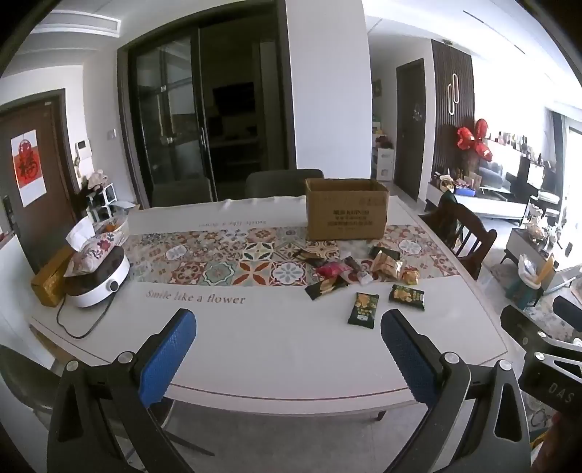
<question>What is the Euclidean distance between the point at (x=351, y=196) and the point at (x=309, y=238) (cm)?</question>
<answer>17.2</answer>
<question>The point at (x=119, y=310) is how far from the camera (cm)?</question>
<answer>43.5</answer>
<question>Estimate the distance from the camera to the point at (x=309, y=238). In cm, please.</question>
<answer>64.7</answer>
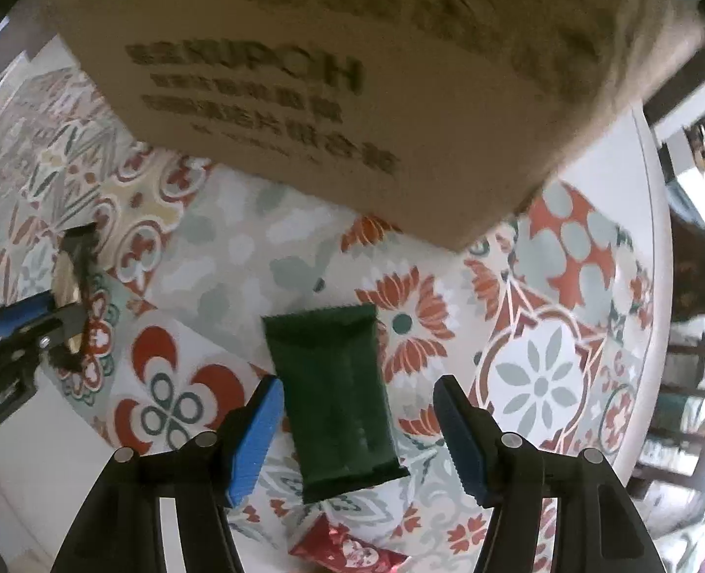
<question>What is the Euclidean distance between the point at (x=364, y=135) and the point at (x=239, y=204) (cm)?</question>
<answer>9.3</answer>
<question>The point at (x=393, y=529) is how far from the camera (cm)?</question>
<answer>12.2</answer>
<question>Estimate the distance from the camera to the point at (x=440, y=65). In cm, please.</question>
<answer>5.2</answer>
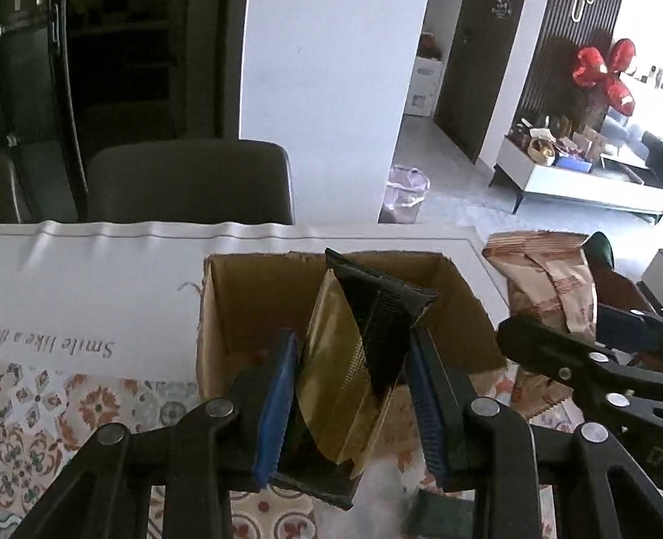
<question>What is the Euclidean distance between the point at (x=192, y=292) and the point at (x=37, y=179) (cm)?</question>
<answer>146.3</answer>
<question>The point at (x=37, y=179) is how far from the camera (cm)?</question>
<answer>127.2</answer>
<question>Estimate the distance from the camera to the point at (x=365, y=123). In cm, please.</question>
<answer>129.2</answer>
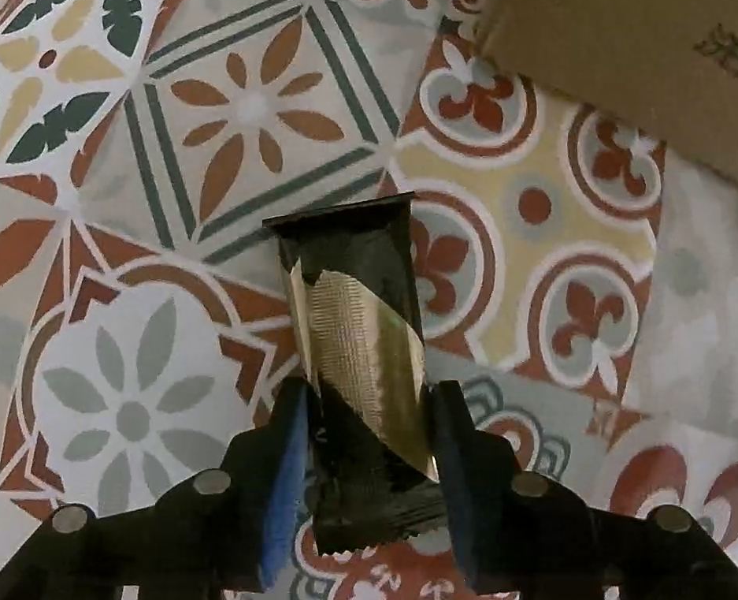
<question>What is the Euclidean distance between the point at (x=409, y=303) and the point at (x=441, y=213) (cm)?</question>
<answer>3.2</answer>
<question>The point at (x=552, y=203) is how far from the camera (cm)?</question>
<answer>13.7</answer>
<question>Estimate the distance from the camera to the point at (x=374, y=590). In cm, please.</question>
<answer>12.2</answer>
